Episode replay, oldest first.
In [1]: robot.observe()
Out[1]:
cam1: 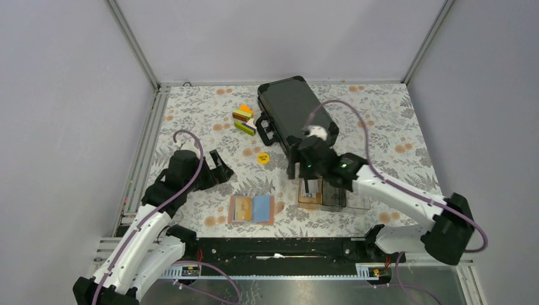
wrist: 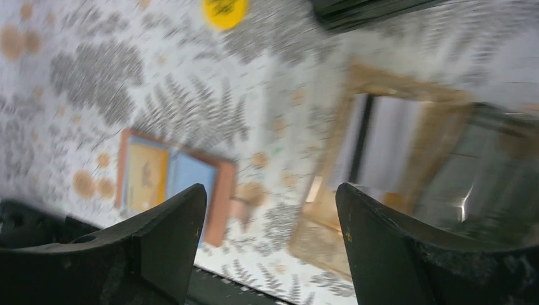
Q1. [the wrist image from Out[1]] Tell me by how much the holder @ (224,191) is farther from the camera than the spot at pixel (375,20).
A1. 2.9 in

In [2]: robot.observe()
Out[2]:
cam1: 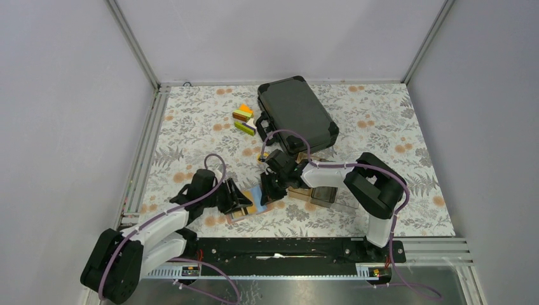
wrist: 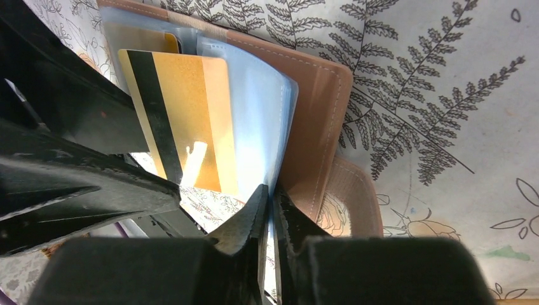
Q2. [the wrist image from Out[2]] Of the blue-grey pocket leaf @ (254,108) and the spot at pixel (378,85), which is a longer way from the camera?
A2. the blue-grey pocket leaf @ (254,108)

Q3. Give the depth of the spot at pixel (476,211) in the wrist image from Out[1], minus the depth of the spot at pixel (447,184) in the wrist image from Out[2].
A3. 5.7 in

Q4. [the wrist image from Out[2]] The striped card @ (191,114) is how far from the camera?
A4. 5.5 in

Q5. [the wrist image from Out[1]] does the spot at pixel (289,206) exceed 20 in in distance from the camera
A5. nope

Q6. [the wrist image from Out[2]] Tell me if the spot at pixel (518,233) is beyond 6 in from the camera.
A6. nope

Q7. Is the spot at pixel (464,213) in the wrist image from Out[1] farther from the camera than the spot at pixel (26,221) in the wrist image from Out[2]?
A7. yep

